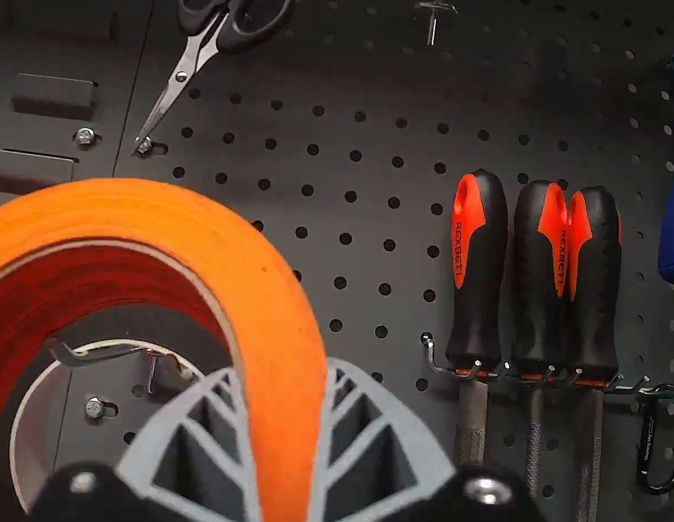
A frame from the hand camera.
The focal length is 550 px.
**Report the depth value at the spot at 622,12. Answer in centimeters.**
35.9

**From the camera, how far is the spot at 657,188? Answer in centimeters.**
34.0

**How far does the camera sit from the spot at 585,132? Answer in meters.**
0.340

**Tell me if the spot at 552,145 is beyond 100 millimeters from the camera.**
yes

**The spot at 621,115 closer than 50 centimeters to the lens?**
yes

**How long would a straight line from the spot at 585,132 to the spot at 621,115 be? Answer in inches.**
1.2

